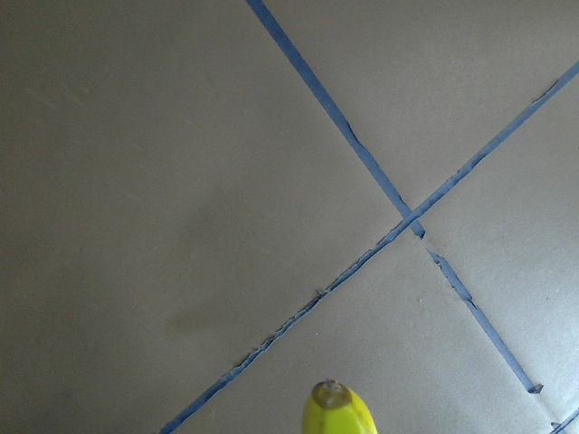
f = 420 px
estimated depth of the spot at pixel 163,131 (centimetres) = 32.1
